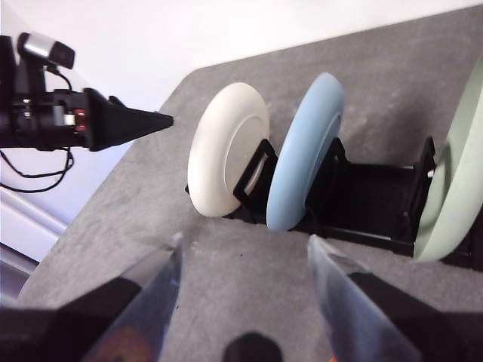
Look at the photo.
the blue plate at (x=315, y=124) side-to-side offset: right: 3 in
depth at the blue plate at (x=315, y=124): 13 in
